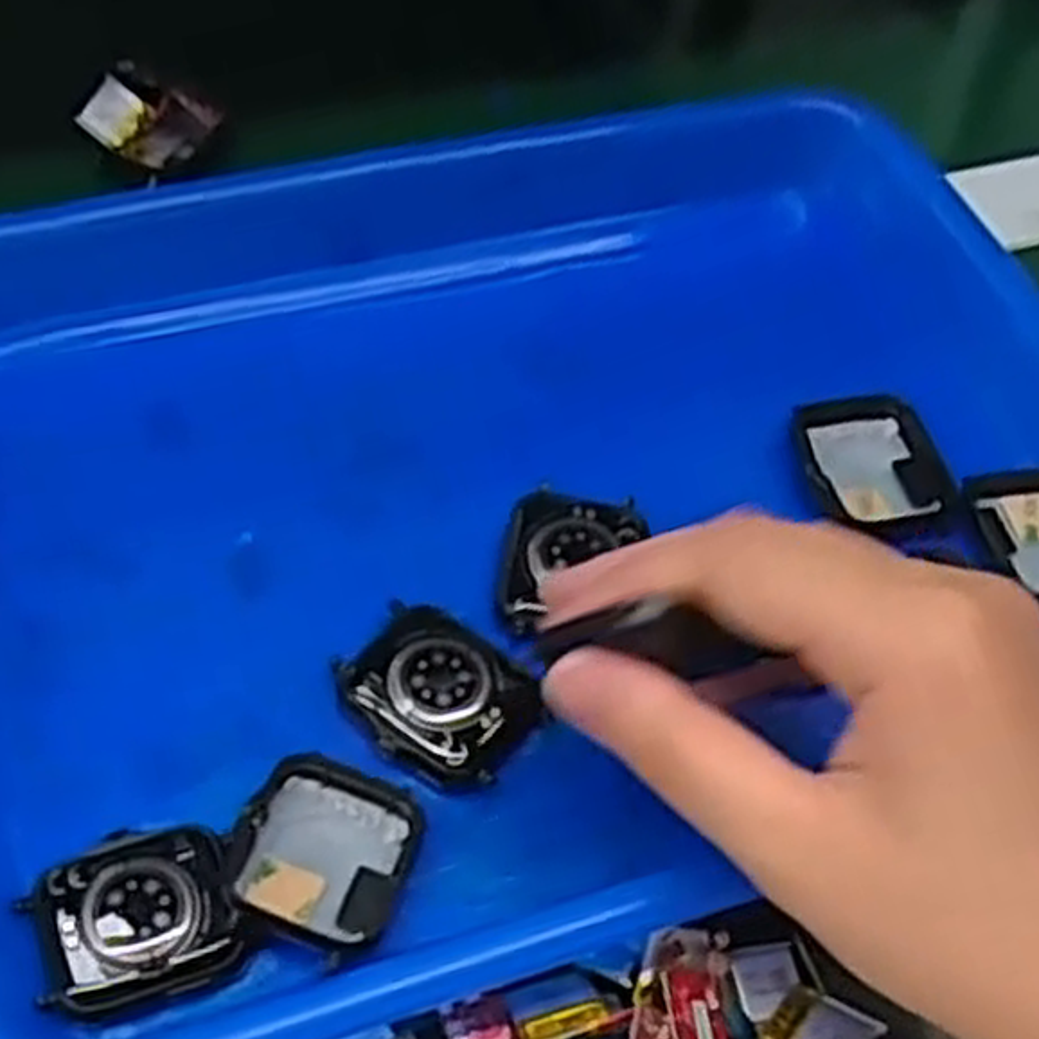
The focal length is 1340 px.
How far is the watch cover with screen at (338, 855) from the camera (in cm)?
29.3
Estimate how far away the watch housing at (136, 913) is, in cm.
28.3
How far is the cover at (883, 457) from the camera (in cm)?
36.5
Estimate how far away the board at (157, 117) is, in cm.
43.9
